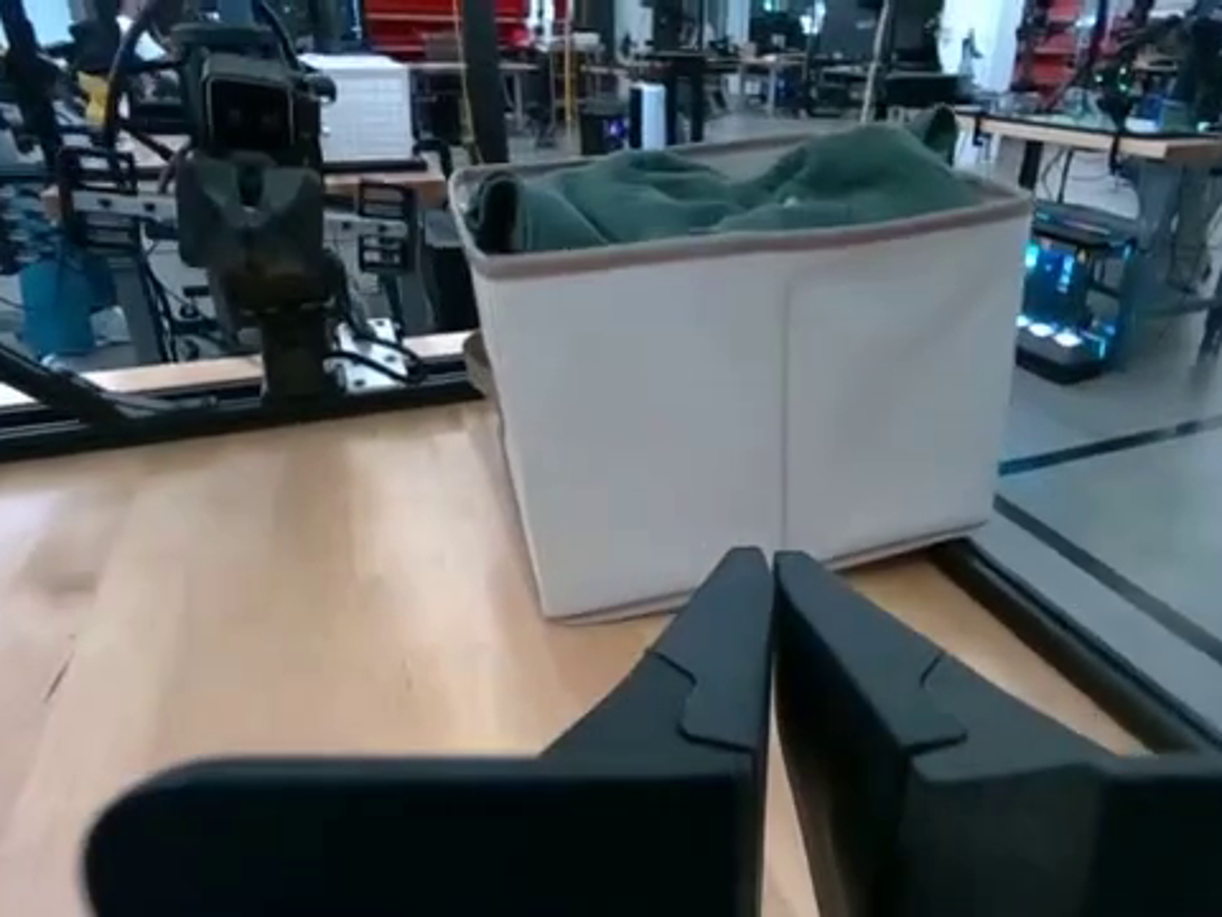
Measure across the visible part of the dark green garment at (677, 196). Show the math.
Real size ≈ 28.3 cm
Edge pixels: (469, 224), (949, 160)
Apparent size = √((949 - 469)² + (224 - 160)²) = 484 px
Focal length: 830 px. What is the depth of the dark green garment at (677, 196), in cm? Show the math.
Depth = focal length × real size / apparent size = 830 × 28.3 / 484 = 48.5 cm
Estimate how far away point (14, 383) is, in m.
0.630
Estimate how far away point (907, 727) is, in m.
0.063
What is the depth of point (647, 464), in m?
0.438
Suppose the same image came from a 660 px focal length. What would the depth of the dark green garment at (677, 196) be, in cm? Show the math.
Depth = focal length × real size / apparent size = 660 × 28.3 / 484 = 38.6 cm
